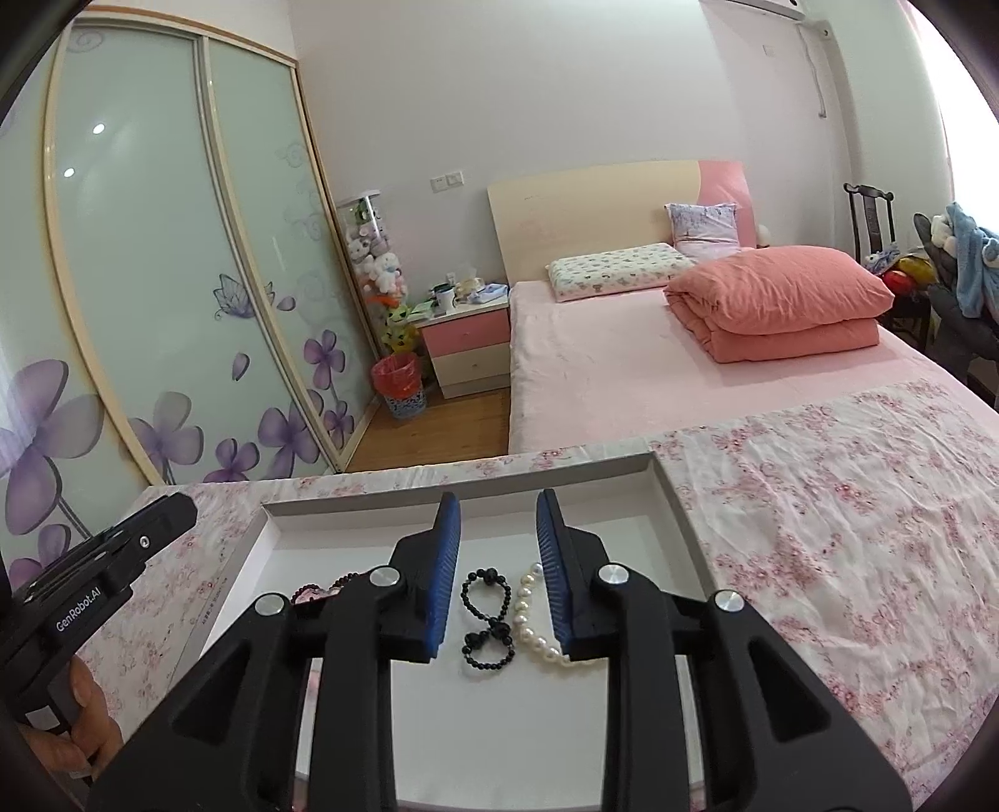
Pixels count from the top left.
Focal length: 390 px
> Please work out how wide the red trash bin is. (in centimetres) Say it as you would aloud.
Twenty-four centimetres.
